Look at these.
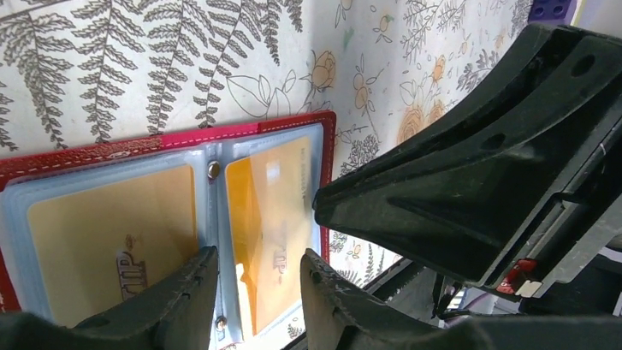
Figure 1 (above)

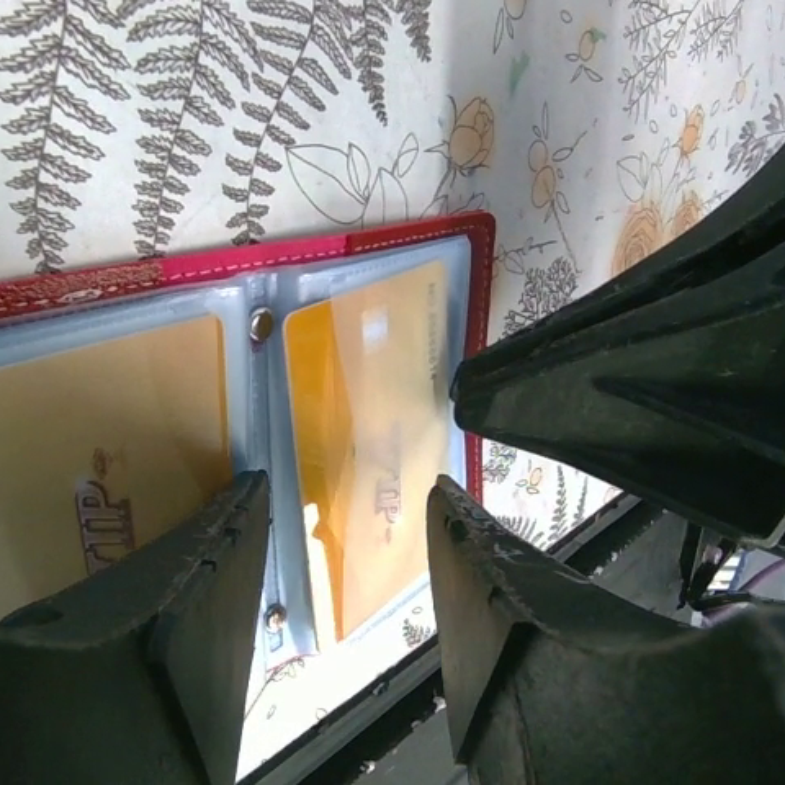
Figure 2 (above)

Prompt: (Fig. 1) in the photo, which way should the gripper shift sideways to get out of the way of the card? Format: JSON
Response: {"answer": "right"}

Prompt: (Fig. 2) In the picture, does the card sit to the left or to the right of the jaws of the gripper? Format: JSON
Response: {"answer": "left"}

